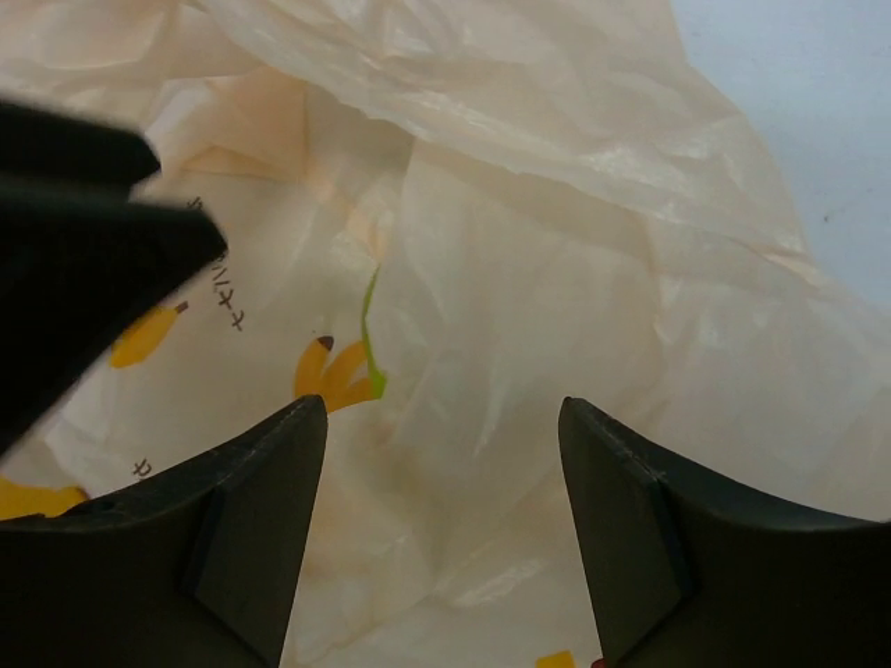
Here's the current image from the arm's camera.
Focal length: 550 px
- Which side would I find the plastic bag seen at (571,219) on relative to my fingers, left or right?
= right
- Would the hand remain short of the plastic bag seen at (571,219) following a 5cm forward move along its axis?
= Yes
